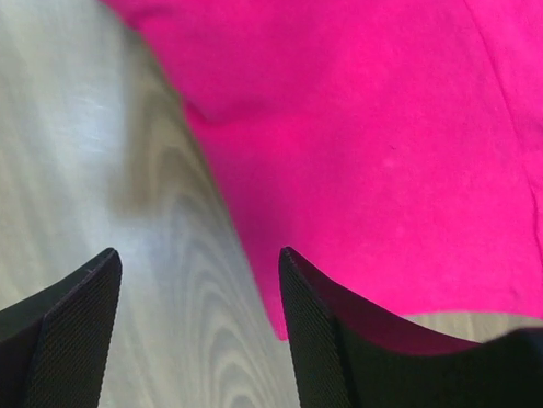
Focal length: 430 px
For alignment with the magenta cloth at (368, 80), would you move the gripper left or right? right
Is the gripper going to be short of the magenta cloth even after moving 90 mm in the direction it points? no
